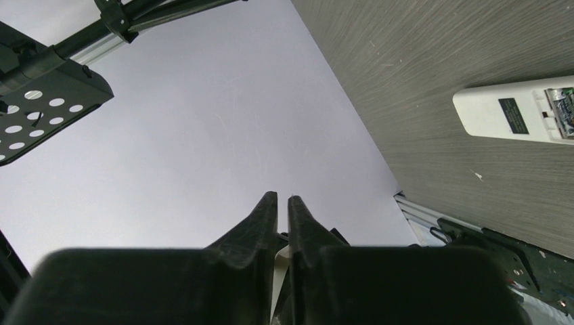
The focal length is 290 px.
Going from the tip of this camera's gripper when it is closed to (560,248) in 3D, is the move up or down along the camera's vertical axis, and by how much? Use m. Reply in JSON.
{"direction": "down", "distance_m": 0.079}

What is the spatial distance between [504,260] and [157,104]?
79.2 centimetres

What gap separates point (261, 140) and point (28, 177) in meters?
0.61

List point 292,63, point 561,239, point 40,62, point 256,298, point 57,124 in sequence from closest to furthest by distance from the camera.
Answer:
point 256,298, point 561,239, point 40,62, point 57,124, point 292,63

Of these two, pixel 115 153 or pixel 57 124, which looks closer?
pixel 57 124

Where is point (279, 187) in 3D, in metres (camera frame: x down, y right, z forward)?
(0.065, -0.024, 0.782)

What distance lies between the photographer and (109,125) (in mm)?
750

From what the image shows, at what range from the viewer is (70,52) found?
0.36 metres

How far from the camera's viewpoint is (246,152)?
771 mm

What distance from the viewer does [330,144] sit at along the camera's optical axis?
0.78 metres

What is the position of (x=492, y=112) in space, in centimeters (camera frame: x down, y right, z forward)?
(-5.0, 19.6, 27.9)

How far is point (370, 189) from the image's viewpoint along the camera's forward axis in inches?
31.24

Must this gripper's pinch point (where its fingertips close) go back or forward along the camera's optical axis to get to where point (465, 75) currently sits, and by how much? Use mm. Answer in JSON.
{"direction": "forward", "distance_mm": 162}

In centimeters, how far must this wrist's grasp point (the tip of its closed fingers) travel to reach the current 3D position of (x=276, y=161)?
62.8

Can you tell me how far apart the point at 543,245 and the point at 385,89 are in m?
0.31

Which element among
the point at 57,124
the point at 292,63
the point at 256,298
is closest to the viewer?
the point at 256,298

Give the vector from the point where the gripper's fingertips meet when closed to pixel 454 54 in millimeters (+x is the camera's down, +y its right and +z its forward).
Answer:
(-133, 180, 159)

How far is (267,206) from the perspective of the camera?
4.60 inches

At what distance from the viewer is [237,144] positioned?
769 millimetres

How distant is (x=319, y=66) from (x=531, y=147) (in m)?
0.56

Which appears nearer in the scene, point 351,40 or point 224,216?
point 351,40

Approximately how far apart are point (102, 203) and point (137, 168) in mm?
131

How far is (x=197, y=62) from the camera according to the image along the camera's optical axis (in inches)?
29.51

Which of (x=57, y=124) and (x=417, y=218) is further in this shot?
(x=417, y=218)

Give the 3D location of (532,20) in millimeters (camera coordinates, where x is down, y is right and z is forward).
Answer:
(-108, 184, 218)

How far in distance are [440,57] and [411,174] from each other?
0.32 m

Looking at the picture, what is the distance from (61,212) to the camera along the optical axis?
75.9 centimetres
